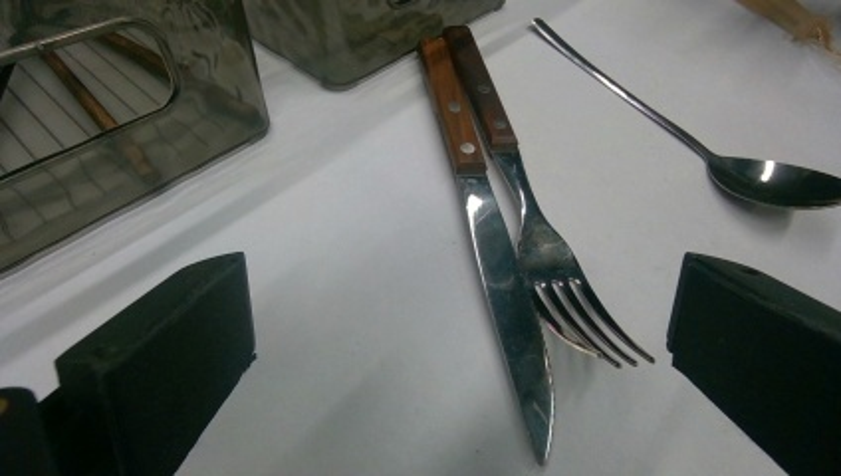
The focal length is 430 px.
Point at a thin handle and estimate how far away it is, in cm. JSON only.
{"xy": [451, 104], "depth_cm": 19.8}
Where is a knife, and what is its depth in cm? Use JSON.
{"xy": [518, 332], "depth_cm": 13.8}
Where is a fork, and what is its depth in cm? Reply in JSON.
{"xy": [570, 308], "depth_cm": 14.5}
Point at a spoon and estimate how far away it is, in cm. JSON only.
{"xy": [774, 183], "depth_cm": 17.8}
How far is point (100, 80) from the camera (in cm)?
20.2
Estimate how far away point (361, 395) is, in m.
0.128
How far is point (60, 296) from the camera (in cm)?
13.9
